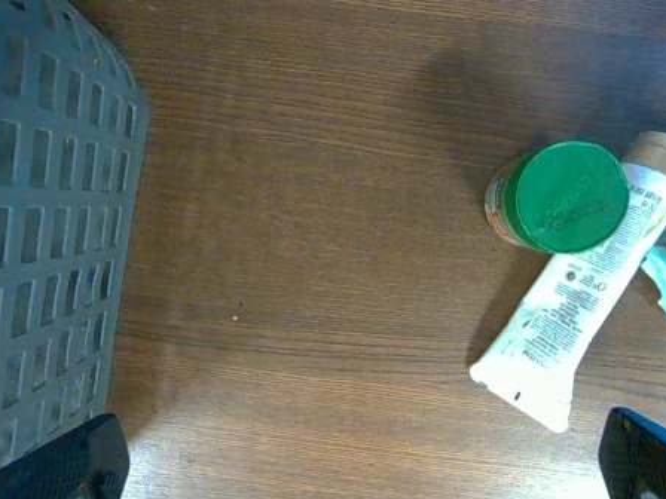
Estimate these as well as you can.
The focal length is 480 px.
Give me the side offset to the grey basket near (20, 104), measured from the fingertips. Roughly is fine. It comes to 15 cm to the left.
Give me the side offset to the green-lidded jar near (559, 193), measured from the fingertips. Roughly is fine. It comes to 11 cm to the right.
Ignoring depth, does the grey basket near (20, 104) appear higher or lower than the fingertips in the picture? In the picture, the grey basket near (20, 104) appears higher than the fingertips.
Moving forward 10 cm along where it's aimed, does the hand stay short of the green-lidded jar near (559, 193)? yes
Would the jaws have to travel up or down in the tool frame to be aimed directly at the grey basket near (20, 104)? Move up.
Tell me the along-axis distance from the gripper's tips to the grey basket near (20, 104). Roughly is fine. About 14 cm along the axis.
